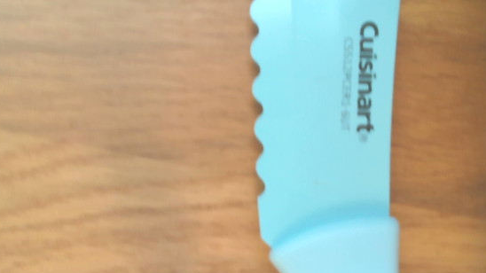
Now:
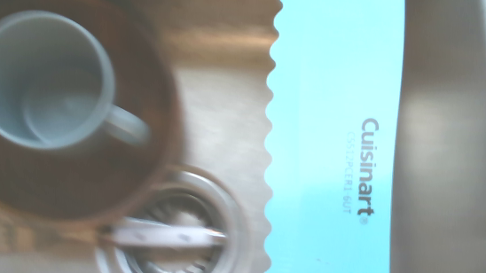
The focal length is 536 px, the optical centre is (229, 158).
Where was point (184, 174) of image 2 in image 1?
out of view
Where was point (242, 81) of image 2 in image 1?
out of view
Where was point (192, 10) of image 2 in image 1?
out of view
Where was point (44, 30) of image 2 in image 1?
out of view
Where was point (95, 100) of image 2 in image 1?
out of view
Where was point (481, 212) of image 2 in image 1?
out of view
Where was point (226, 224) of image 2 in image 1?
out of view
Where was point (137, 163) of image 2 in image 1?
out of view
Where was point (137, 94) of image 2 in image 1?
out of view
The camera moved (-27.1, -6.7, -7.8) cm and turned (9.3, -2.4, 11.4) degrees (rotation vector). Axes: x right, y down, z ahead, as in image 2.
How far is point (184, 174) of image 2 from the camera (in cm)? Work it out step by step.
Same point in image 1: out of view, so can't triangulate
Estimated depth ≈ 42.6 cm
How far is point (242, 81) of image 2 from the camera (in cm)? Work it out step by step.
Same point in image 1: out of view, so can't triangulate
Estimated depth ≈ 44.0 cm
